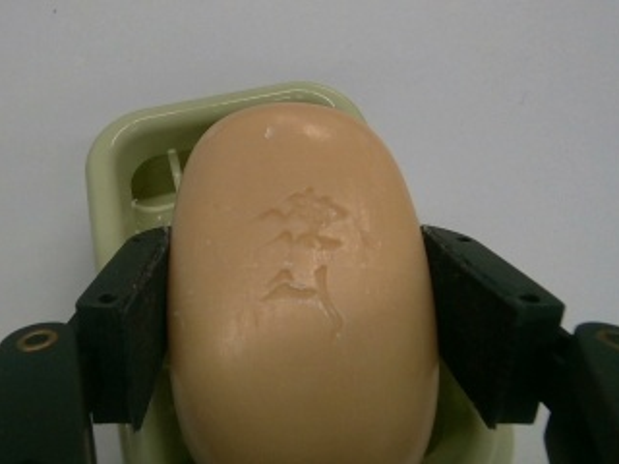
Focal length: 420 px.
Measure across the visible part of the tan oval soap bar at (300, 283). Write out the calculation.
Real size ~ 5.2 cm
Edge pixels: (171, 283), (428, 283)
Size in pixels = 428 - 171 = 257 px
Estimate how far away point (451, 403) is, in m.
0.08
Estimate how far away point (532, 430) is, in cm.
10.2
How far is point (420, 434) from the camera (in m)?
0.08
